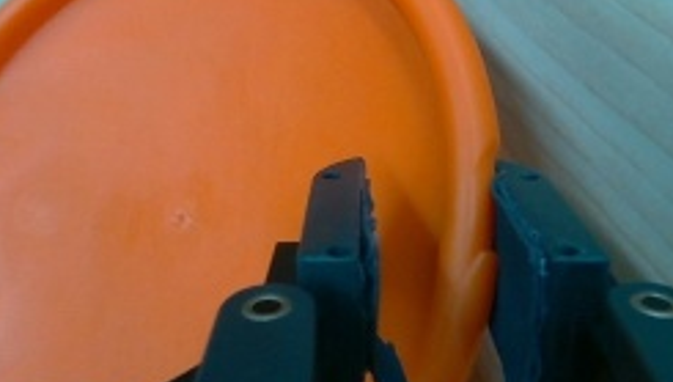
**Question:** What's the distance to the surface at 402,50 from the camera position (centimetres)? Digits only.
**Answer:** 12.3

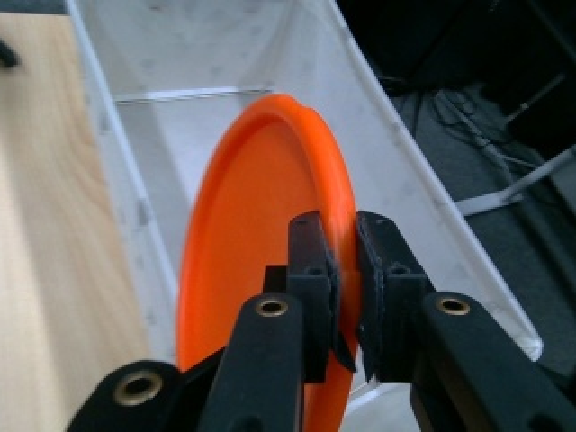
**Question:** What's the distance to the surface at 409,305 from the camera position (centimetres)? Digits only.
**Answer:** 7.8

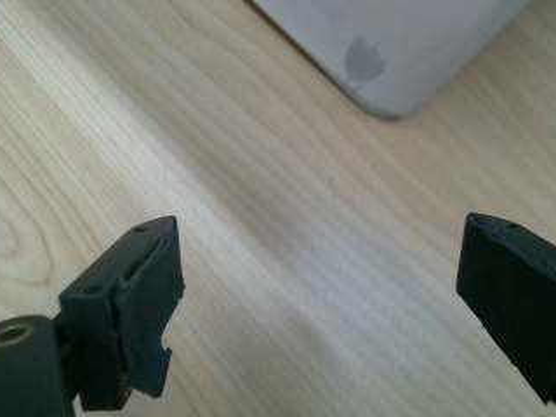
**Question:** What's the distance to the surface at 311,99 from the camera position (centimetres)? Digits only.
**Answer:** 17.6

